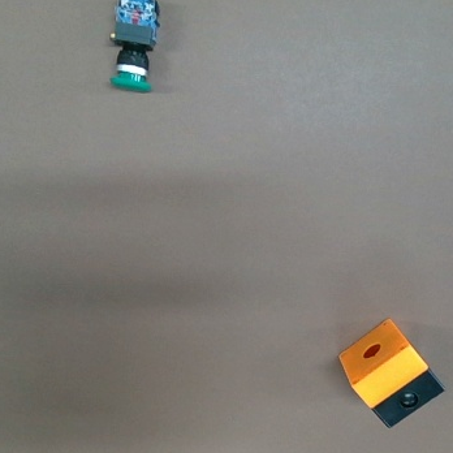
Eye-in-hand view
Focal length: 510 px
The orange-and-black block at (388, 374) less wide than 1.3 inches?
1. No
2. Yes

1. No

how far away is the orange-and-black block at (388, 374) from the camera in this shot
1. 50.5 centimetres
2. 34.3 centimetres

1. 50.5 centimetres

